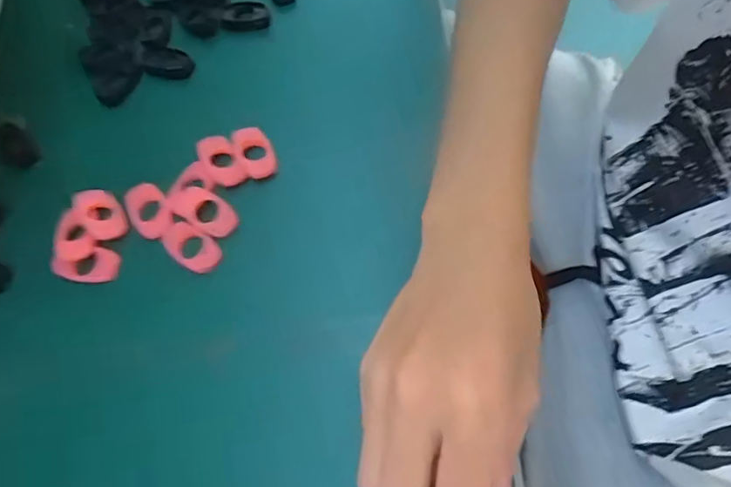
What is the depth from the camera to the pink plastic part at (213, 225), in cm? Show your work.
Edge pixels: (172, 193), (233, 231)
Actual size across the line of sight ≈ 3.8 cm
Size in the image = sqrt((233 - 172)^2 + (231 - 193)^2) = 72 px
Focal length ≈ 530 px
Distance from the camera = focal length * actual size / size in the image = 530 * 3.8 / 72 = 28.0 cm
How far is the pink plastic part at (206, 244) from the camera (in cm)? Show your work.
Edge pixels: (166, 230), (218, 264)
Actual size across the line of sight ≈ 3.2 cm
Size in the image = sqrt((218 - 166)^2 + (264 - 230)^2) = 62 px
Distance from the camera = focal length * actual size / size in the image = 530 * 3.2 / 62 = 27.4 cm
